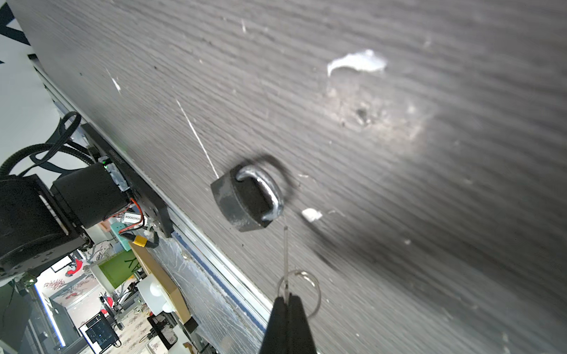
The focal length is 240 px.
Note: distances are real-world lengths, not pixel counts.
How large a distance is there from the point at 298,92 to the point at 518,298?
8.1 centimetres

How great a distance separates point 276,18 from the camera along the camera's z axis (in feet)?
0.227

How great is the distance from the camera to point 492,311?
68 mm

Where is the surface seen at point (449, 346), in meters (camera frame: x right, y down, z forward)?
(0.060, 0.058, 0.085)

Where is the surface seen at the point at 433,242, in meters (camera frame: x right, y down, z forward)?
(0.045, 0.018, 0.070)

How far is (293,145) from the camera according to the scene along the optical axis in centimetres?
9.0

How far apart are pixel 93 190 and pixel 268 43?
0.992 feet

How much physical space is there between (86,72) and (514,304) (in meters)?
0.327

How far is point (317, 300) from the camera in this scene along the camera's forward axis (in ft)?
0.451

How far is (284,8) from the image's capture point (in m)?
0.066

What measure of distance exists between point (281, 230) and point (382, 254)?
5.5 cm

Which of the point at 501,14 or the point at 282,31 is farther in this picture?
the point at 282,31

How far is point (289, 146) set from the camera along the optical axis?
0.301ft

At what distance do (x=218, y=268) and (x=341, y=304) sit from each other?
0.156m

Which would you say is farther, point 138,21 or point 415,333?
point 138,21

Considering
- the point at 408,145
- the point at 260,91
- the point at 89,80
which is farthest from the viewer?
the point at 89,80

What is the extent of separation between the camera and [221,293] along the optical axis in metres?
0.266

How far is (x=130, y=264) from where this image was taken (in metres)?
0.644

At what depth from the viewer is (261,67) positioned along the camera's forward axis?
8.2cm

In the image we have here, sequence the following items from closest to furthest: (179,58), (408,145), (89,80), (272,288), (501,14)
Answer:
(501,14) → (408,145) → (179,58) → (272,288) → (89,80)

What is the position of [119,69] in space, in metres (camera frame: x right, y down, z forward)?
(-0.117, -0.073, 0.170)

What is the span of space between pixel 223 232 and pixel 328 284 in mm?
99

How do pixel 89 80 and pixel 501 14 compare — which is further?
pixel 89 80
